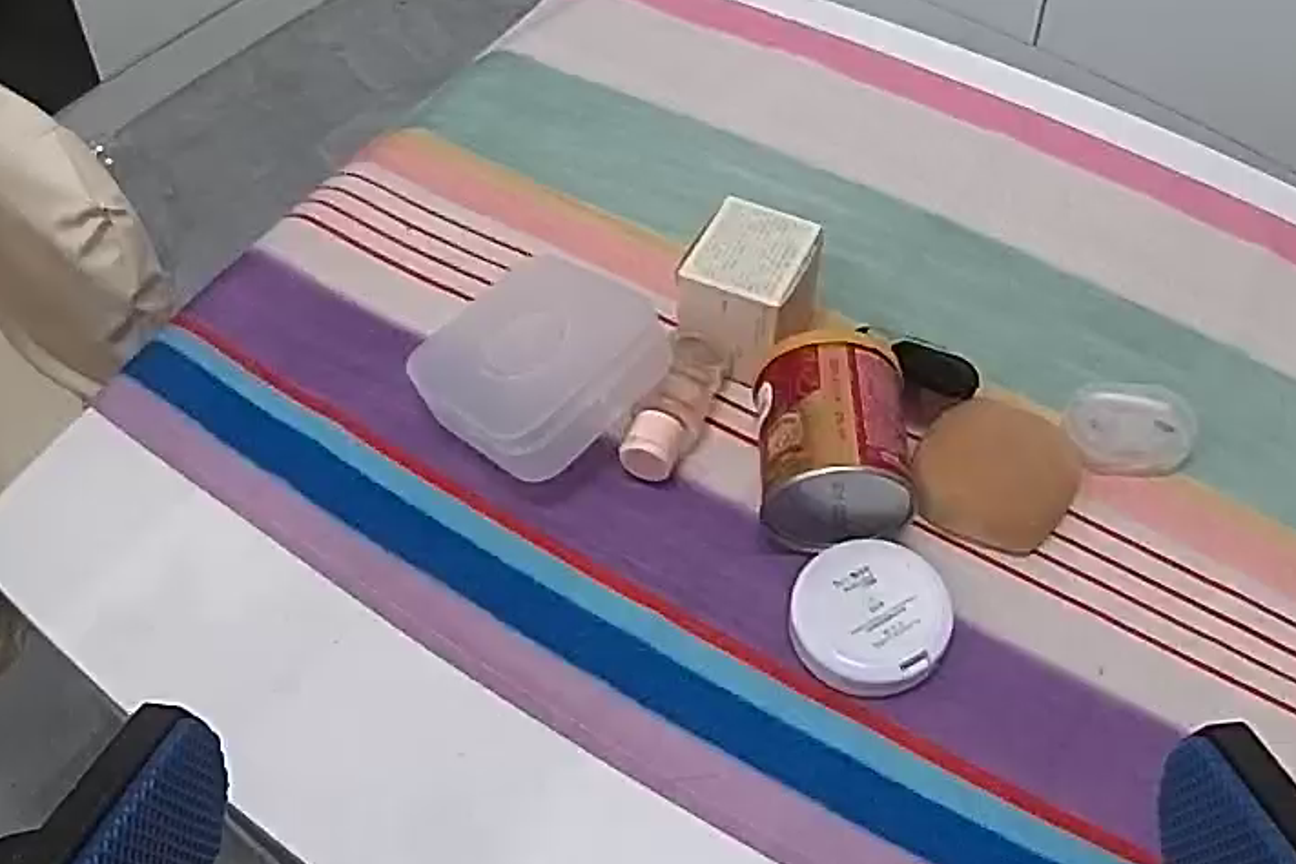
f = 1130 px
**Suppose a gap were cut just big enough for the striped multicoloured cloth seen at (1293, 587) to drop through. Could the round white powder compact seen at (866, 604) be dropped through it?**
yes

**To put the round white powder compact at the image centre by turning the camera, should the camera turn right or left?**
right

